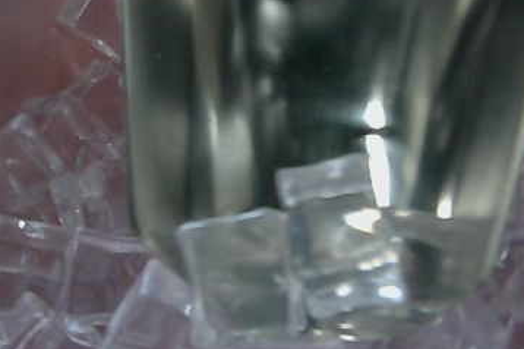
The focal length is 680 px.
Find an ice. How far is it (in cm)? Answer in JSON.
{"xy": [246, 288], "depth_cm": 14.2}
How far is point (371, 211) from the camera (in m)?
0.143
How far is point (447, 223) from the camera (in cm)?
14.5
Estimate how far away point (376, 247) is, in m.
0.142
